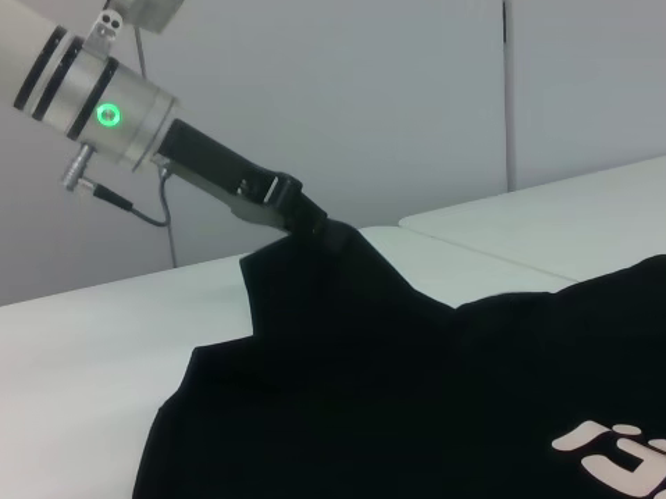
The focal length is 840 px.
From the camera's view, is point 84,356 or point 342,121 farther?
point 342,121

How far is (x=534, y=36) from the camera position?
3.212 feet

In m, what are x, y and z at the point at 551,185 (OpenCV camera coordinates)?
(0.265, -0.078, 1.017)

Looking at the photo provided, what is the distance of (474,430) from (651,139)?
0.769 meters

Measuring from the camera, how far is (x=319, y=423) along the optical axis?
18.28 inches

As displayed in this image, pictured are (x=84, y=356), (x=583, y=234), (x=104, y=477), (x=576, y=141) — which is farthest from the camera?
(x=576, y=141)

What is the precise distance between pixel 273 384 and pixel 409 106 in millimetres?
503

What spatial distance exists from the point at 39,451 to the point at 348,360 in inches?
7.49

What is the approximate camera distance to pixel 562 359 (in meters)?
0.509

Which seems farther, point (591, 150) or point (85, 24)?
point (591, 150)

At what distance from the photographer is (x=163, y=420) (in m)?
0.492

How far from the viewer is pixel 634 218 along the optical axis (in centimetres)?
82.8

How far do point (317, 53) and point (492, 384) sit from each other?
1.673ft

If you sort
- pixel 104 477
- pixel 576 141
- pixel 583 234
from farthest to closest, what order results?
1. pixel 576 141
2. pixel 583 234
3. pixel 104 477

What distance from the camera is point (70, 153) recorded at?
0.834 meters

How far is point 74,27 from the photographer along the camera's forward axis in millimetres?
804

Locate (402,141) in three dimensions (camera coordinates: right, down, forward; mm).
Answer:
(79, -123, 951)

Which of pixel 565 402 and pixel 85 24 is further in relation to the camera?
pixel 85 24

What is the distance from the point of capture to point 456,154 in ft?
3.219

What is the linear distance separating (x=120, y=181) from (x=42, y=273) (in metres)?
0.118

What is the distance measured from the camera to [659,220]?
813 millimetres

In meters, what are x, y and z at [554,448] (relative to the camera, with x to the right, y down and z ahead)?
(0.109, 0.098, 0.413)

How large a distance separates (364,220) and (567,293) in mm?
373
